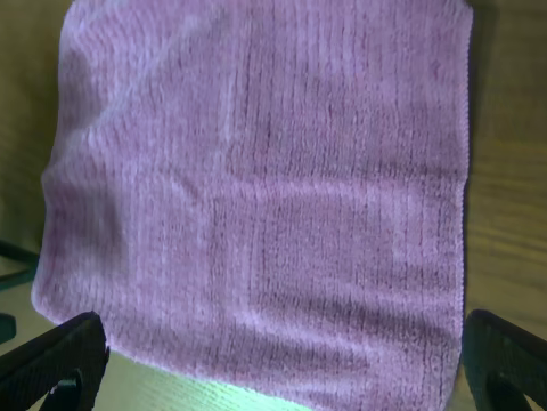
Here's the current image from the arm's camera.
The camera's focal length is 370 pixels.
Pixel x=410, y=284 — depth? 19.5 cm
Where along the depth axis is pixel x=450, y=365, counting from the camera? 18.9 cm
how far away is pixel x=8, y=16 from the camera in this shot 33.1 cm
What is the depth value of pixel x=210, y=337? 24.7 cm
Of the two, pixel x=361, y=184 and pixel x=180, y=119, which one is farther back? Pixel x=180, y=119
